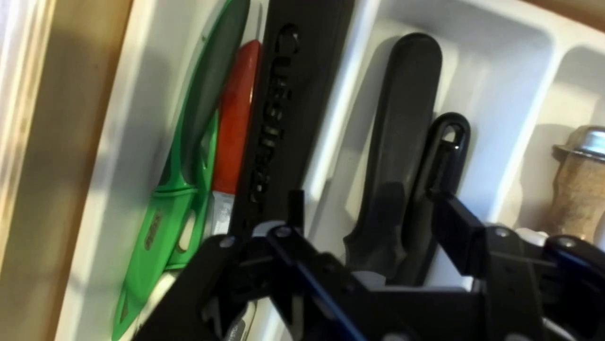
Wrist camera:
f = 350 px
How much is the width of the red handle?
17 millimeters
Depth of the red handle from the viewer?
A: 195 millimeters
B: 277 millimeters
A
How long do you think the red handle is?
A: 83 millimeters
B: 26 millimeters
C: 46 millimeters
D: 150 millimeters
A
